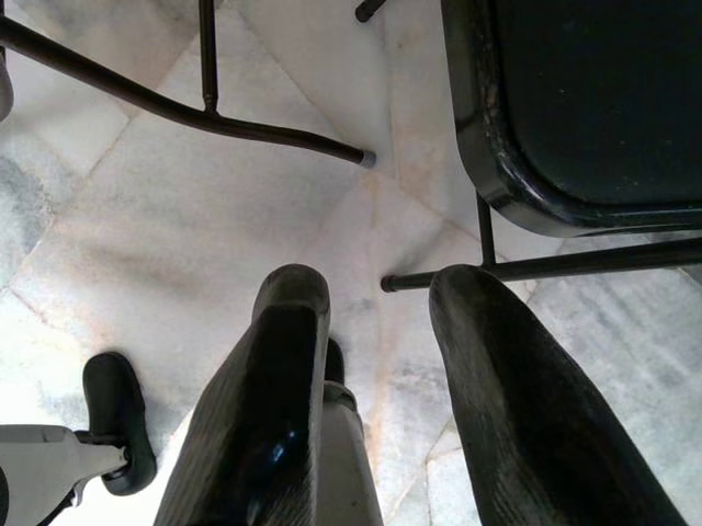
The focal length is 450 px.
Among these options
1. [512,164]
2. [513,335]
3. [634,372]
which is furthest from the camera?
[634,372]

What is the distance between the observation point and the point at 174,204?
637 millimetres

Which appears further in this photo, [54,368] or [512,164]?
[54,368]

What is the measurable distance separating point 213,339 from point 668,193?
0.56 meters

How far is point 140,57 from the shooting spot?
644mm

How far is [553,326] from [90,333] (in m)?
0.68

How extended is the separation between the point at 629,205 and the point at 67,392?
2.285ft

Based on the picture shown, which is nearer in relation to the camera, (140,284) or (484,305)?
(484,305)

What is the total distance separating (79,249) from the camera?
0.63m

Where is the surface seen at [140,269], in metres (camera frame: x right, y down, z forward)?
(-0.299, 0.015, 0.629)

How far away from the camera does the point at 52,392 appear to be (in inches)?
24.17

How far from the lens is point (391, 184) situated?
656mm

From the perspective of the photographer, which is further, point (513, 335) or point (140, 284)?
point (140, 284)

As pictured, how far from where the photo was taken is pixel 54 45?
33.2 centimetres

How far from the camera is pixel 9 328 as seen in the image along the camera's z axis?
61.6 centimetres

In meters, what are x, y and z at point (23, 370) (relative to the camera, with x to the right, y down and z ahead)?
(-0.455, 0.156, 0.614)

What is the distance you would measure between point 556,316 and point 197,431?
2.294 ft

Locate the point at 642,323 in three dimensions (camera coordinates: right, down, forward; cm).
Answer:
(44.8, 10.1, 68.2)

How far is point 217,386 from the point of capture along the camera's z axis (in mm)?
67

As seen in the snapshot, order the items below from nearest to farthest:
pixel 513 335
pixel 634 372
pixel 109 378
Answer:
pixel 513 335 → pixel 109 378 → pixel 634 372

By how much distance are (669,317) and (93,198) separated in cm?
88.0

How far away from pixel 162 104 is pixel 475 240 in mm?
451

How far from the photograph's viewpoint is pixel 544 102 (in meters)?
0.24
